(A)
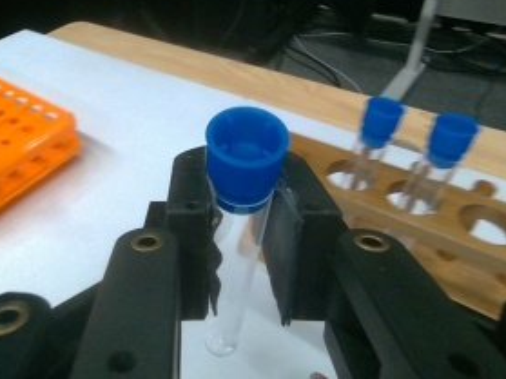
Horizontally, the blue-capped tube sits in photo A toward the right.
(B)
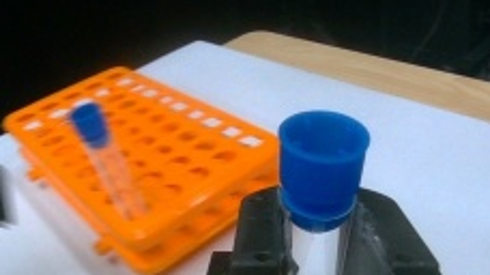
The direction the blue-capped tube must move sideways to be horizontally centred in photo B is right.
